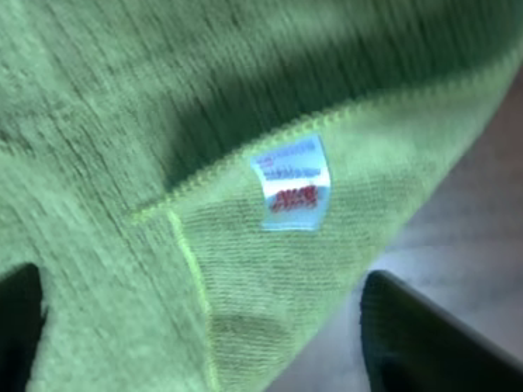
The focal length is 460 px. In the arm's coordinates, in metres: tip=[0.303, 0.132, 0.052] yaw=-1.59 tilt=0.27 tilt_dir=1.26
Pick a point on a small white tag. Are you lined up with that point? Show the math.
Small white tag: at (291, 167)
Going straight down, the gripper lands at: (250, 180)
Error right in the picture ≈ 0.013 m
Error up in the picture ≈ 0.006 m
Picture right, in the arm's axes = (cos(yaw), sin(yaw)) = (cos(-1.59), sin(-1.59)) = (-0.019, -1.000)
Picture up, in the arm's axes = (-sin(yaw), cos(yaw)) = (1.000, -0.019)
Move = error right × picture right + error up × picture up = 0.013 × (-0.019, -1.000) + 0.006 × (1.000, -0.019) = (0.006, -0.013) m
Goal = tip + move = (0.303, 0.132) + (0.006, -0.013) = (0.309, 0.119) m
Length of the move = √(0.006² + (-0.013)²) = 0.014 m
Lined up (within 0.02 m)? 0.014 < 0.02, so yes
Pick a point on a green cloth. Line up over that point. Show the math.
Green cloth: at (44, 48)
Going straight down, the gripper lands at: (250, 180)
Error right in the picture ≈ -0.072 m
Error up in the picture ≈ 0.041 m
Picture right, in the arm's axes = (cos(yaw), sin(yaw)) = (cos(-1.59), sin(-1.59)) = (-0.019, -1.000)
Picture up, in the arm's axes = (-sin(yaw), cos(yaw)) = (1.000, -0.019)
Move = error right × picture right + error up × picture up = -0.072 × (-0.019, -1.000) + 0.041 × (1.000, -0.019) = (0.042, 0.071) m
Goal = tip + move = (0.303, 0.132) + (0.042, 0.071) = (0.345, 0.203) m
Length of the move = √(0.042² + 0.071²) = 0.082 m
Lined up to begin with (within 0.02 m)? 0.082 ≥ 0.02, so no
